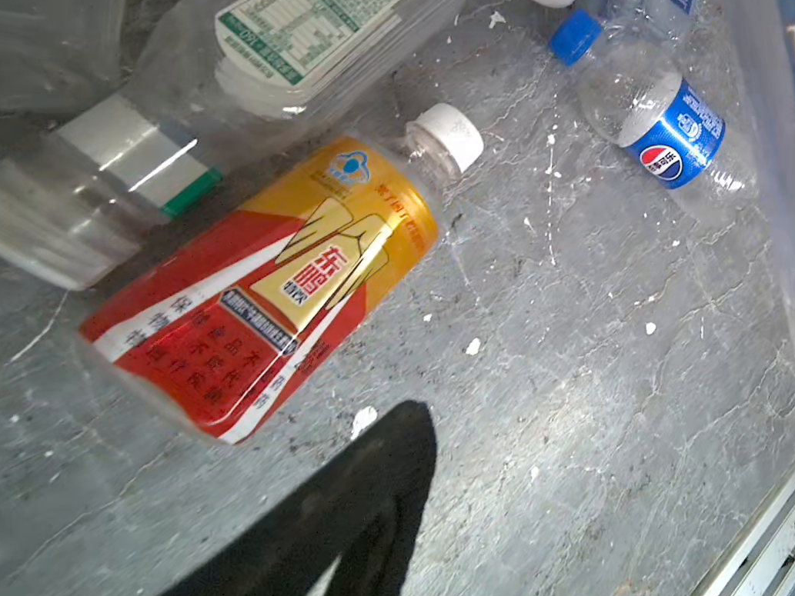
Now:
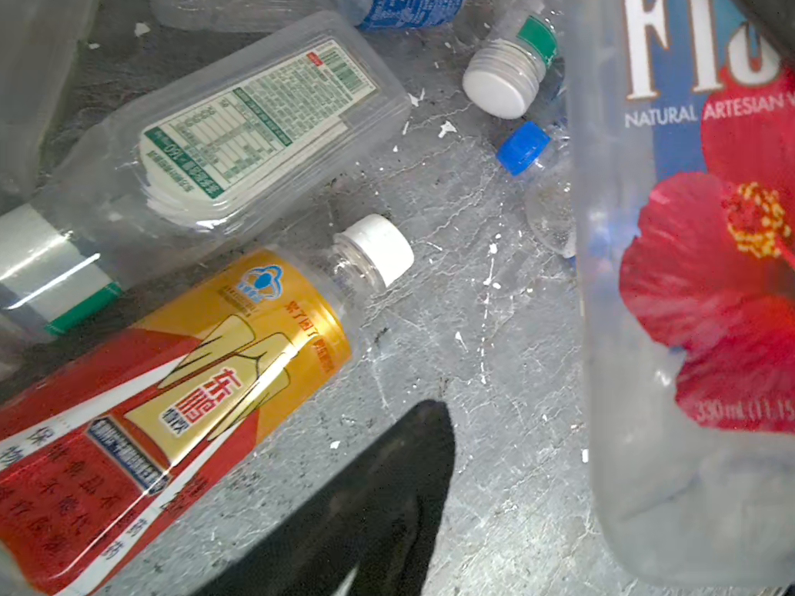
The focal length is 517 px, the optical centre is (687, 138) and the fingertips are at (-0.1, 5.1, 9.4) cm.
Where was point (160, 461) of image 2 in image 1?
[288, 327]
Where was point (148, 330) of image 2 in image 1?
[254, 211]
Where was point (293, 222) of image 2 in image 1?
[361, 114]
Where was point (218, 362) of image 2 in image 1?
[323, 240]
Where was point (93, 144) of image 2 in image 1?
[170, 32]
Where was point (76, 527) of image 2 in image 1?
[227, 381]
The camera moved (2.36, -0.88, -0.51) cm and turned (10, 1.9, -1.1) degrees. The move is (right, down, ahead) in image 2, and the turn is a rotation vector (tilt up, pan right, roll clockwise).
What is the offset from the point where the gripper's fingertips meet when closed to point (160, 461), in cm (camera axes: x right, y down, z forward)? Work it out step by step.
Match in image 1: (288, 327)
Lens distortion: small
Without the rotation = (288, 327) rotated by (-10, -1.9, 1.1) degrees = (219, 436)
Shift in x = 219 - 160 = 59 px
Pixels from centre = 219 - 687 = -468 px
Depth = (focal length * move right - pixels from centre * move ahead) / shift = (517 * 2.36 - (-468) * (-0.51)) / 59 = (1220.12 - 238.68) / 59 = 981.44 / 59 = 16.6 cm
Right of the camera ≈ -16.9 cm
Down from the camera ≈ 9.7 cm
Offset = (right, down, depth) - fingertips = (-16.9, 9.7, 16.6) - (-0.1, 5.1, 9.4) = (-16.8, 4.6, 7.2) cm
Between the fingers? no
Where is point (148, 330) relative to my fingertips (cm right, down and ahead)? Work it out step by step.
Match in image 1: (254, 211)
Lens distortion: small
Without the rotation = (254, 211) rotated by (-10, -1.9, 1.1) degrees = (203, 301)
Shift in x = 203 - 148 = 55 px
Pixels from centre = 203 - 687 = -484 px
Depth = (focal length * move right - pixels from centre * move ahead) / shift = (517 * 2.36 - (-484) * (-0.51)) / 55 = (1220.12 - 246.84) / 55 = 973.28 / 55 = 17.7 cm
Right of the camera ≈ -18.5 cm
Down from the camera ≈ 6.2 cm
Offset = (right, down, depth) - fingertips = (-18.5, 6.2, 17.7) - (-0.1, 5.1, 9.4) = (-18.4, 1.1, 8.3) cm
Between the fingers? no
